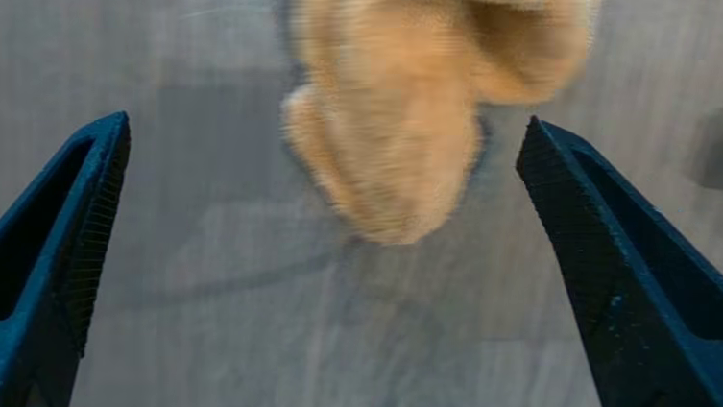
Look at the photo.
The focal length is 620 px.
* **the spot at pixel column 134, row 140 distance from viewpoint (millimetres):** 227
* **closer one (the cloth @ column 441, row 24, the spot at pixel column 413, row 276):** cloth @ column 441, row 24
* **the spot at pixel column 72, row 111 distance from lens (millimetres):** 218
* **the spot at pixel column 710, row 188 observed depth (millimetres):** 280
